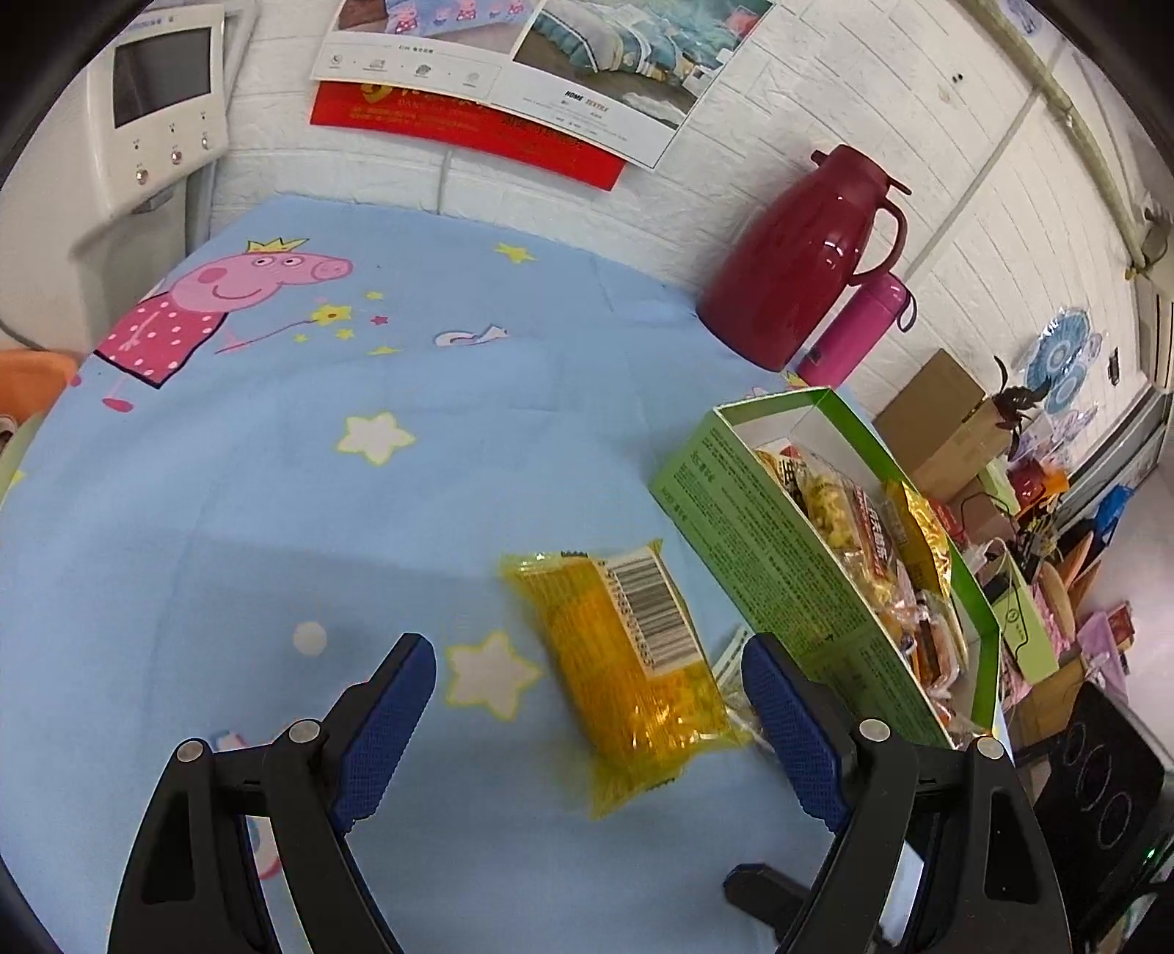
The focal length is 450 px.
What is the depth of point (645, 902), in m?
0.131
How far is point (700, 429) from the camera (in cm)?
22.9
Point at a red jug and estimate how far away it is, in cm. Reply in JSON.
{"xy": [789, 269], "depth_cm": 41.2}
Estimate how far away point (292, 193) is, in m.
0.338
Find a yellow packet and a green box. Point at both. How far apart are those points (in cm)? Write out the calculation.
Yellow packet: pixel (617, 630), depth ~ 15.7 cm
Green box: pixel (756, 541), depth ~ 22.3 cm
Difference in the image plane ~ 8.1 cm
Depth difference = 22.3 - 15.7 = 6.6 cm
Straight-line distance = sqrt(difference in the image plane**2 + depth difference**2) = sqrt(8.1**2 + 6.6**2) = 10.4 cm
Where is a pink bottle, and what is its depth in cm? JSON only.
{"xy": [870, 312], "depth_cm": 44.1}
